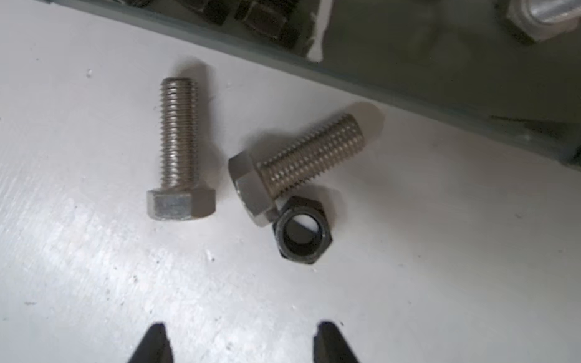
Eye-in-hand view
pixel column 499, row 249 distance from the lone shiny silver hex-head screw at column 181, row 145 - 12.6 cm
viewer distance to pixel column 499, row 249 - 17.7 cm
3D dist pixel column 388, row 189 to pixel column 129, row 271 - 10.8 cm
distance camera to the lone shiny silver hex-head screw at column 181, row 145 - 15.1 cm
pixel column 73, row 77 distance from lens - 15.9 cm
